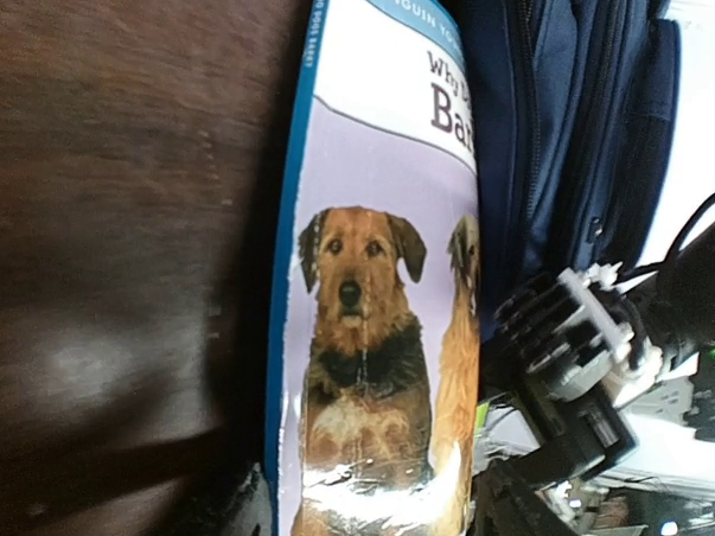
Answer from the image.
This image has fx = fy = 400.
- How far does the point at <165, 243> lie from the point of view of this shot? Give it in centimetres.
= 7.5
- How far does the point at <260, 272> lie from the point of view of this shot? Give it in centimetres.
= 10.3
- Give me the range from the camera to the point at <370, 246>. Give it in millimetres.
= 101
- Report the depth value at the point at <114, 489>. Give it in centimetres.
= 6.6
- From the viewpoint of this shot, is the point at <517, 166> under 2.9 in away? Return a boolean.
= false
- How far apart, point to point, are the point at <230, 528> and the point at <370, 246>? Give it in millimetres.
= 72
